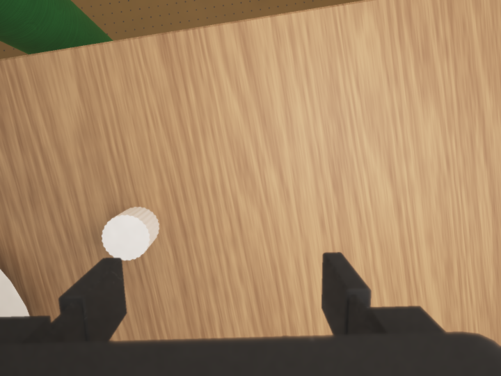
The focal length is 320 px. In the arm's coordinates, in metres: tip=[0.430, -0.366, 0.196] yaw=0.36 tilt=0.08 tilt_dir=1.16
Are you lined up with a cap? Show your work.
Cap: at (130, 233)
Going straight down, the gripper lands at: (225, 217)
Offset right in the picture ≈ -0.065 m
Offset up in the picture ≈ -0.003 m
Picture right, in the arm's axes = (cos(yaw), sin(yaw)) = (cos(0.36), sin(0.36)) = (0.936, 0.352)
Picture up, in the arm's axes = (-sin(yaw), cos(yaw)) = (-0.352, 0.936)
Move = offset right * picture right + offset up * picture up = -0.065 * (0.936, 0.352) + (-0.003) * (-0.352, 0.936) = (-0.060, -0.026) m
Target = tip + move = (0.430, -0.366) + (-0.060, -0.026) = (0.370, -0.392) m
Distance to move = sqrt((-0.060)^2 + (-0.026)^2) = 0.065 m
Lined up (within 0.02 m)? 0.065 >= 0.02, so no
